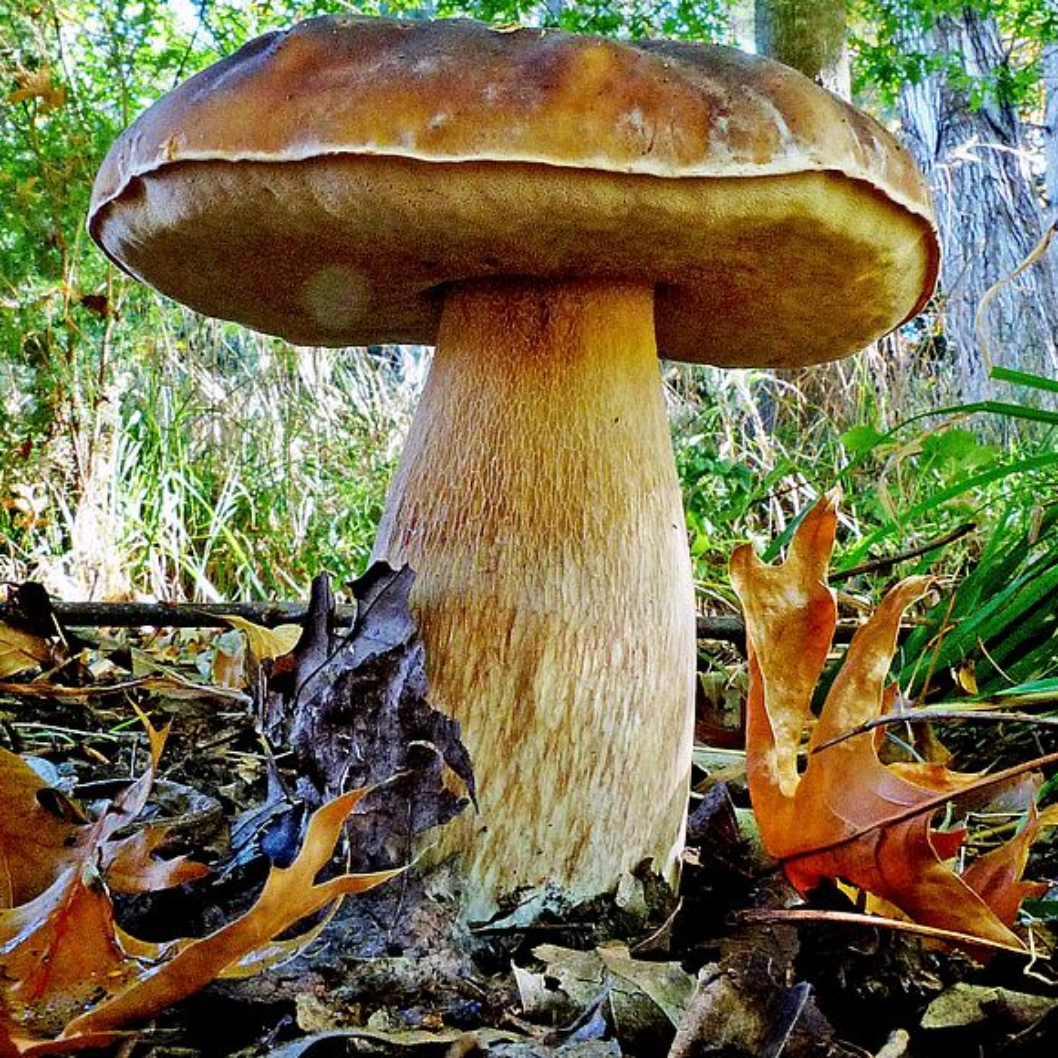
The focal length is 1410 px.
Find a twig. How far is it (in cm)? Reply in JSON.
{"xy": [95, 615], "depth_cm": 34.5}
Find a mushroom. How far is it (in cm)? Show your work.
Position in the image: (533, 352)
Edge pixels: (446, 24), (672, 878)
Size in the image = √((672 − 446)² + (878 − 24)²) = 883 px
Actual size ≈ 16.0 cm
Depth = focal length × actual size / size in the image = 1410 × 16.0 / 883 = 25.5 cm
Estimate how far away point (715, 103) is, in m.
0.22
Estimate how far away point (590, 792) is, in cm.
25.4
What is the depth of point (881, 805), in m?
0.22
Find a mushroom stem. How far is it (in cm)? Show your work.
Position in the image: (551, 580)
Edge pixels: (529, 280), (579, 892)
Size in the image = √((579 − 529)² + (892 − 280)²) = 614 px
Actual size ≈ 11.6 cm
Depth = focal length × actual size / size in the image = 1410 × 11.6 / 614 = 26.6 cm
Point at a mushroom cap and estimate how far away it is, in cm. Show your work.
Position in the image: (518, 185)
Edge pixels: (103, 163), (927, 214)
Size in the image = √((927 − 103)² + (214 − 163)²) = 826 px
Actual size ≈ 13.5 cm
Depth = focal length × actual size / size in the image = 1410 × 13.5 / 826 = 23.0 cm
